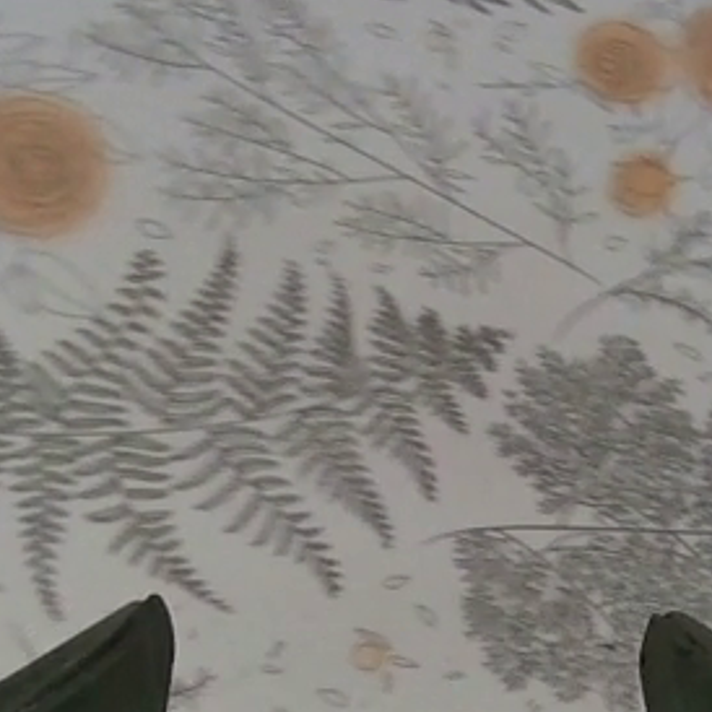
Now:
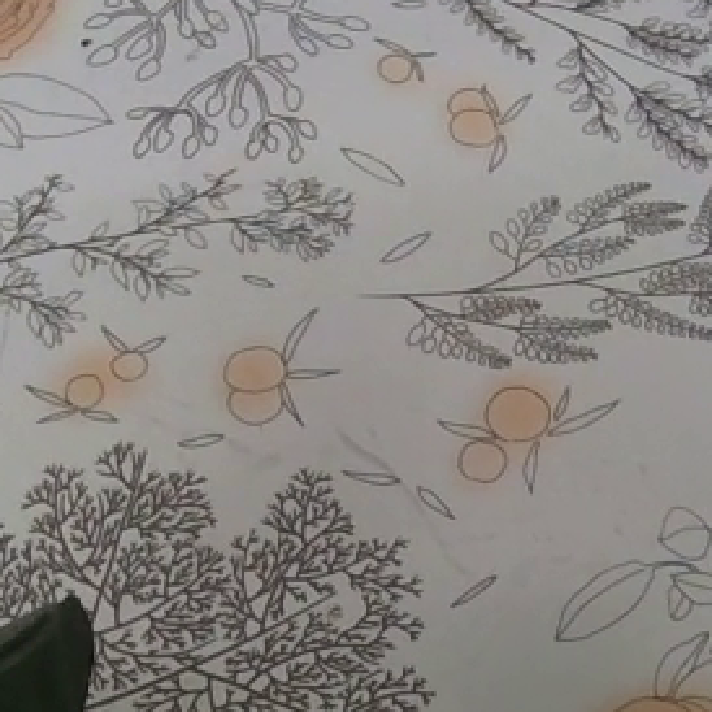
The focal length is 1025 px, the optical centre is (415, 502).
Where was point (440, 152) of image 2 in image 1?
out of view
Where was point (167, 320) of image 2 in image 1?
out of view
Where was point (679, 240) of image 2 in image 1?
out of view
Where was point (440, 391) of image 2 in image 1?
out of view
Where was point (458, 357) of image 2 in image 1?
out of view
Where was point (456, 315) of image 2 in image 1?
out of view
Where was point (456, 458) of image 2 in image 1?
out of view
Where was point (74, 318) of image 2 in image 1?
out of view
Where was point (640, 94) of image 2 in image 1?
out of view
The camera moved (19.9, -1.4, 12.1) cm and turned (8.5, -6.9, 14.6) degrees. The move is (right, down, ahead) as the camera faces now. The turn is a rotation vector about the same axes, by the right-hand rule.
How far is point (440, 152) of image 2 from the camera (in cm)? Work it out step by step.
Match in image 1: out of view, so can't triangulate
Depth by eye ≈ 19.8 cm
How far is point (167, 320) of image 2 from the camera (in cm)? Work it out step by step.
Match in image 1: out of view, so can't triangulate
Depth by eye ≈ 18.6 cm
